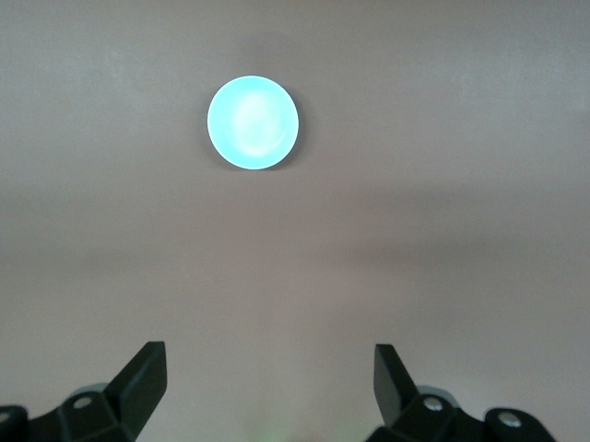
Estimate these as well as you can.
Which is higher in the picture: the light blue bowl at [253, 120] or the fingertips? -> the light blue bowl at [253, 120]
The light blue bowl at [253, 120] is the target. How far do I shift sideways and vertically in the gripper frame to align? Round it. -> left 5 centimeters and up 16 centimeters
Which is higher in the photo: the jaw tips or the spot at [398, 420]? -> the jaw tips
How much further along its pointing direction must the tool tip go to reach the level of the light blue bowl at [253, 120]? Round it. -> 37 centimeters
